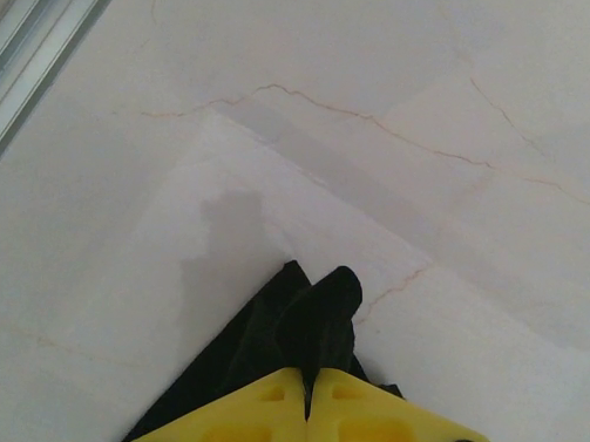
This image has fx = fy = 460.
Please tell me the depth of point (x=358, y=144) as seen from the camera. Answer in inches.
9.4 in.
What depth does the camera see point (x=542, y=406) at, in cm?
Looks like 25.4 cm.
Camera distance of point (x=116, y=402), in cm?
Roughly 22.5 cm.
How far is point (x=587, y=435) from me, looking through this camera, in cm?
The depth is 25.8 cm.
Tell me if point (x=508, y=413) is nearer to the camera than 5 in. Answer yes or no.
no
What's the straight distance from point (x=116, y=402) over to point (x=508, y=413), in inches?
Somewhere around 8.2 in.
